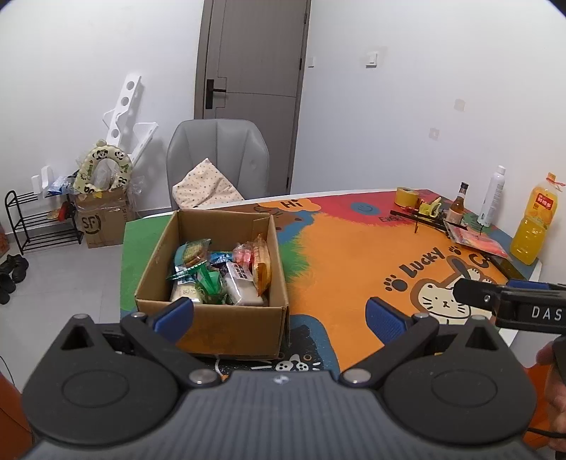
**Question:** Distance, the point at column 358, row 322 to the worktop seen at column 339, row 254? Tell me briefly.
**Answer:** Roughly 18.2 centimetres in a straight line.

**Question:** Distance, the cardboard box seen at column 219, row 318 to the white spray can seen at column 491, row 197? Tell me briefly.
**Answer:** Roughly 97.5 centimetres in a straight line.

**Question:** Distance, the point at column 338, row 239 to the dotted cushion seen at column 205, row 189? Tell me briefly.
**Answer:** Roughly 72.8 centimetres in a straight line.

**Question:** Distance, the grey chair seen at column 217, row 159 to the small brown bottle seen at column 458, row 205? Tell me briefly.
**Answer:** Roughly 102.1 centimetres in a straight line.

